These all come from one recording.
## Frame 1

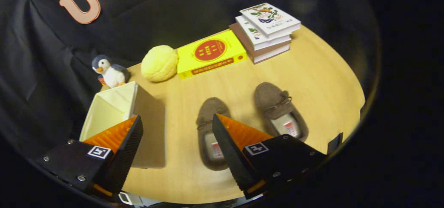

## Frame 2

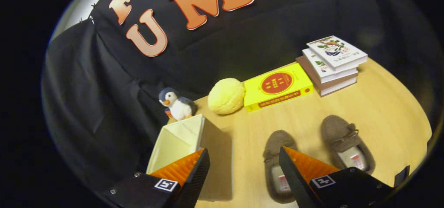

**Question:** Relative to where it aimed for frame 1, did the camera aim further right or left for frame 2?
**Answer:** Left.

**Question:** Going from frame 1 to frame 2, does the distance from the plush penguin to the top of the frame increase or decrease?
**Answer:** Increase.

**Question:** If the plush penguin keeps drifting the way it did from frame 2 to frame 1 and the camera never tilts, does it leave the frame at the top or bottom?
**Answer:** Top.

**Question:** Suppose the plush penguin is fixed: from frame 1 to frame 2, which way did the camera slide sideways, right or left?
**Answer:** Left.

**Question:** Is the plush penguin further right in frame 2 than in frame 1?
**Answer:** Yes.

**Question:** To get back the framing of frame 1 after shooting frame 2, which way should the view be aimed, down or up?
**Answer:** Down.

